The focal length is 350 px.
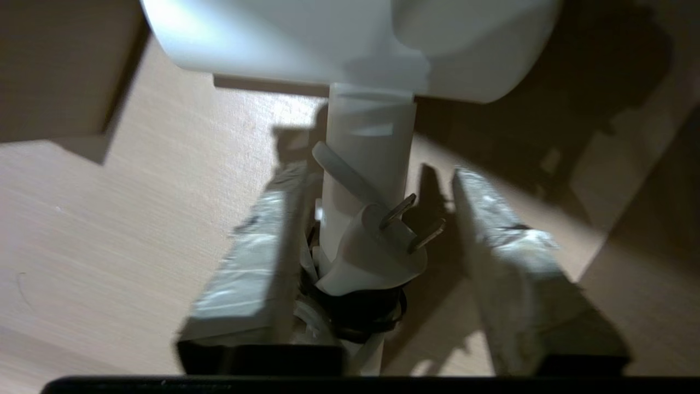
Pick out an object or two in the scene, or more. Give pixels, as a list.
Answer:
- plug (378,251)

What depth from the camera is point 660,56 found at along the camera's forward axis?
16.1cm
